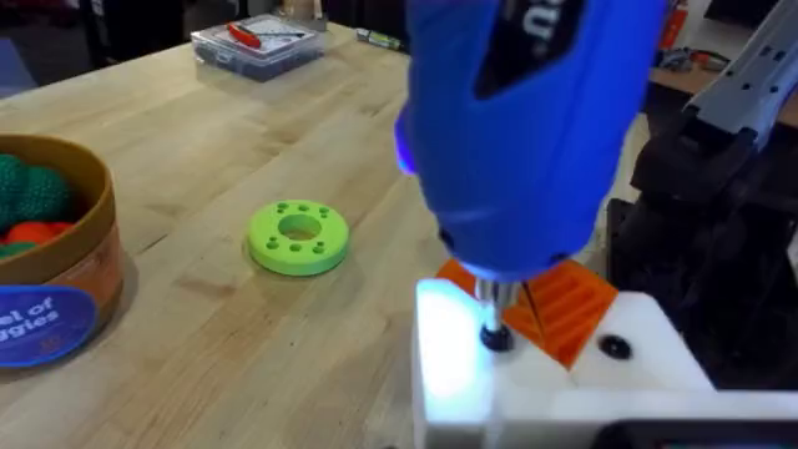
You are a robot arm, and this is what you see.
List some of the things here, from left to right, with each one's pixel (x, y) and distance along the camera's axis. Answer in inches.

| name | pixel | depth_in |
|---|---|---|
| green textured toy | [28, 192] | 11.3 |
| red textured toy | [31, 232] | 11.0 |
| brown toy barrel | [86, 257] | 10.3 |
| red tool | [246, 36] | 26.9 |
| clear plastic box | [287, 45] | 28.0 |
| green round disc | [291, 237] | 16.3 |
| green marker | [382, 40] | 36.1 |

